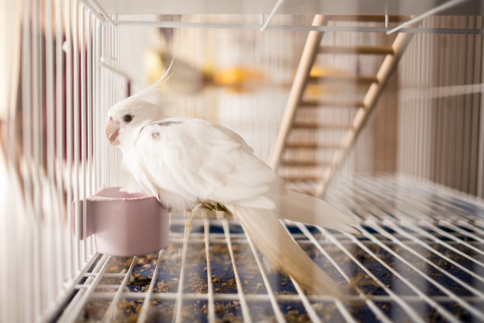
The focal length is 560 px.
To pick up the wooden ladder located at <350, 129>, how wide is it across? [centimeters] 8.4 centimeters
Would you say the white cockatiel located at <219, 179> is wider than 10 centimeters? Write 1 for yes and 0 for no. 0
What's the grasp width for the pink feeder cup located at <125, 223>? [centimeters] 5.5 centimeters
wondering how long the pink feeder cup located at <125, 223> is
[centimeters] 8.7 centimeters
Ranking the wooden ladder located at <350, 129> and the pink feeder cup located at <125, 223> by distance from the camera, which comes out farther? the wooden ladder
